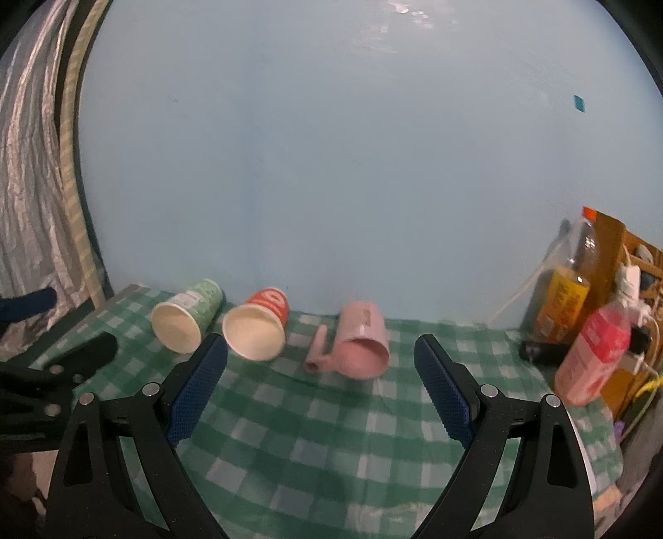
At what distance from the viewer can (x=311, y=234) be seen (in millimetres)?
393

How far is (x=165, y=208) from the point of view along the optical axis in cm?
41.3

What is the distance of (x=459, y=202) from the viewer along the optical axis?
1.095 feet

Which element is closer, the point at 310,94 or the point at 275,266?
the point at 310,94

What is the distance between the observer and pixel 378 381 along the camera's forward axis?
1.017 feet

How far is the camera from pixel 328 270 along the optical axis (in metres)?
0.413

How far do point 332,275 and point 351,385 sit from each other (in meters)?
0.179

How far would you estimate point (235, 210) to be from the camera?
1.295ft

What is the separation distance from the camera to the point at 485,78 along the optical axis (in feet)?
0.791

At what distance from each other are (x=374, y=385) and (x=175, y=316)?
31.6 centimetres

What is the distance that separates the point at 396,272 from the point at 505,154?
264 millimetres

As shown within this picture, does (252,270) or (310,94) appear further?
(252,270)

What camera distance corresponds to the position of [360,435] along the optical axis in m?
0.236

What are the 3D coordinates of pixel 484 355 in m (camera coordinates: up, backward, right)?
(-0.139, -0.341, 0.263)

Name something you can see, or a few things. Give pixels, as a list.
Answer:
- wooden rack (640, 261)
- yellow label (566, 286)
- pink bottle (593, 353)

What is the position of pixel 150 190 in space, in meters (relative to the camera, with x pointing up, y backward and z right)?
(0.155, -0.403, -0.339)

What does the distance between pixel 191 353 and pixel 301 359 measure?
0.538 feet

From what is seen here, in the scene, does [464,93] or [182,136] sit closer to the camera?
[464,93]
